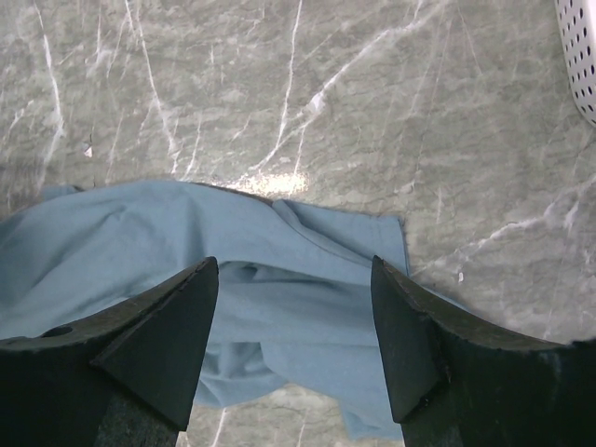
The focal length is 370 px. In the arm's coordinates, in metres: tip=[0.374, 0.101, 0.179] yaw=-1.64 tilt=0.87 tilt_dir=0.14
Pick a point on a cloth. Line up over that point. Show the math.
Cloth: pixel (292, 320)
Where the gripper would land: (346, 237)
Offset right in the image ≈ -0.029 m
Offset up in the image ≈ -0.055 m
Image right, in the arm's axes = (cos(yaw), sin(yaw)) = (cos(-1.64), sin(-1.64)) = (-0.069, -0.998)
Image up, in the arm's axes = (-sin(yaw), cos(yaw)) = (0.998, -0.069)
Move = offset right × image right + offset up × image up = -0.029 × (-0.069, -0.998) + (-0.055) × (0.998, -0.069) = (-0.053, 0.033) m
New position = tip + move = (0.374, 0.101) + (-0.053, 0.033) = (0.321, 0.134) m
Length of the move = √((-0.053)² + 0.033²) = 0.062 m
Lined up before the move (within 0.02 m)? 0.062 ≥ 0.02, so no
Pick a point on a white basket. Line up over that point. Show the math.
White basket: pixel (574, 16)
Where the gripper would land: (346, 237)
Offset right in the image ≈ 0.147 m
Offset up in the image ≈ 0.145 m
Image right, in the arm's axes = (cos(yaw), sin(yaw)) = (cos(-1.64), sin(-1.64)) = (-0.069, -0.998)
Image up, in the arm's axes = (-sin(yaw), cos(yaw)) = (0.998, -0.069)
Move = offset right × image right + offset up × image up = 0.147 × (-0.069, -0.998) + 0.145 × (0.998, -0.069) = (0.135, -0.157) m
New position = tip + move = (0.374, 0.101) + (0.135, -0.157) = (0.509, -0.056) m
Length of the move = √(0.135² + (-0.157)²) = 0.207 m
Lined up before the move (within 0.02 m)? 0.207 ≥ 0.02, so no
